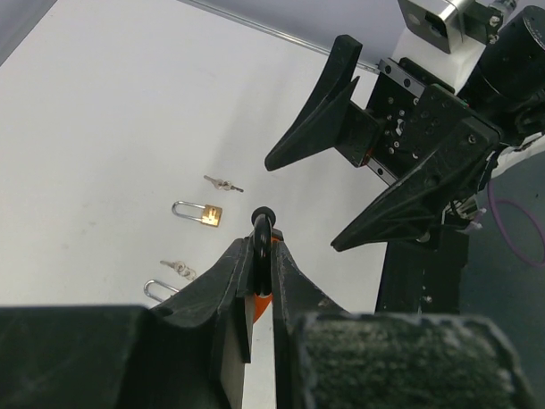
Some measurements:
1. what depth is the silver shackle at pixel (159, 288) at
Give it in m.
About 0.489 m.
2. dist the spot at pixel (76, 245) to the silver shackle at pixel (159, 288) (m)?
I get 0.134 m.
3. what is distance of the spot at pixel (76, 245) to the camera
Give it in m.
It's 0.492 m away.
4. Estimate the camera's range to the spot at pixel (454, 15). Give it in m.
Close to 0.204 m.
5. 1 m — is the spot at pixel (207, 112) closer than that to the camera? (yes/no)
yes
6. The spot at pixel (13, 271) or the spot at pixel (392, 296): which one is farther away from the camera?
It's the spot at pixel (392, 296).
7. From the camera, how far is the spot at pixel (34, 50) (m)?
Approximately 0.598 m.
